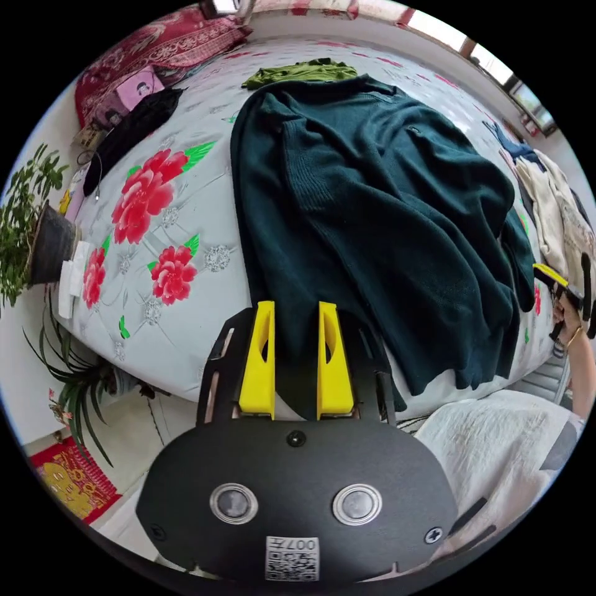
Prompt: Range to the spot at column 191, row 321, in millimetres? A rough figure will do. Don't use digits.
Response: one hundred seventy-eight millimetres

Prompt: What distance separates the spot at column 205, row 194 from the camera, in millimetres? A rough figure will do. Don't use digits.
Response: one hundred eighty-seven millimetres

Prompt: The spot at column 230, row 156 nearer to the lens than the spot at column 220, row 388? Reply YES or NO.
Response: NO

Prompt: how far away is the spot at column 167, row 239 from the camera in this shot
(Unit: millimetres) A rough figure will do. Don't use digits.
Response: one hundred eighty-seven millimetres

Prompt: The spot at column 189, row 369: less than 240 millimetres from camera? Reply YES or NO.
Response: YES

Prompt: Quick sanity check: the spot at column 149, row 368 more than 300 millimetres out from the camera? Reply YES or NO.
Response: NO

